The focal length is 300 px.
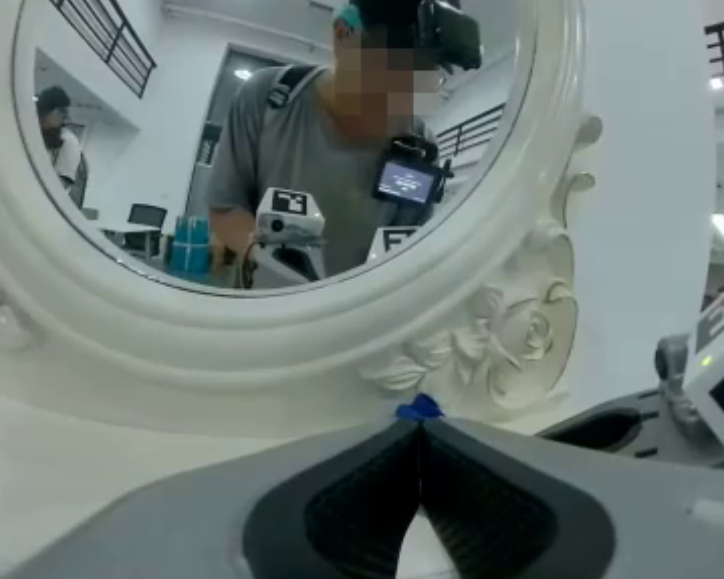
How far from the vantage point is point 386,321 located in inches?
9.32

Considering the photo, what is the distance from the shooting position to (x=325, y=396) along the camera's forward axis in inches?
9.48

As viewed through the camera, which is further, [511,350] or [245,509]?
[511,350]

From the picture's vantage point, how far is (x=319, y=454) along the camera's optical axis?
0.260 ft

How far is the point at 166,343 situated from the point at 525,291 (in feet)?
1.010

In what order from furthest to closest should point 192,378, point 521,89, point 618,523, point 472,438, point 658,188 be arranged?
point 658,188
point 521,89
point 192,378
point 472,438
point 618,523

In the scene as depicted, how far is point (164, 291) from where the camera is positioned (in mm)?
189

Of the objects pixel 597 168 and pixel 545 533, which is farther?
pixel 597 168

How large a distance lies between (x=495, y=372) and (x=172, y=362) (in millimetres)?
285

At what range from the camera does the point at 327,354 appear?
0.744ft

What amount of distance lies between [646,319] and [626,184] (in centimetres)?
27.3

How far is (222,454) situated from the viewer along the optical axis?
0.209 meters

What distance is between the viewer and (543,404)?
319 millimetres

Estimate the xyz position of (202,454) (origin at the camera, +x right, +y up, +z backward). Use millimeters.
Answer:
(-117, -118, -202)

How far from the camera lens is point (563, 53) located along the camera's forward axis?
0.245 meters

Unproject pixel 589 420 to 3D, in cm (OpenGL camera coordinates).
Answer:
(13.0, -8.1, -14.2)

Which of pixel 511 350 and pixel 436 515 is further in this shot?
pixel 511 350

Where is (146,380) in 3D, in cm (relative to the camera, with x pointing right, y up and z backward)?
(-16.0, -6.7, -20.7)

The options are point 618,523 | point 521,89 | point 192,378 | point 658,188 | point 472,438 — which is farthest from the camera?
point 658,188

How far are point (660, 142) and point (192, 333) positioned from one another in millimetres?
710

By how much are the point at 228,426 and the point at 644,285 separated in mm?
623

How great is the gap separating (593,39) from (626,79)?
0.098 m

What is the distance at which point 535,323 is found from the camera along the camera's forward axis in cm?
29.0
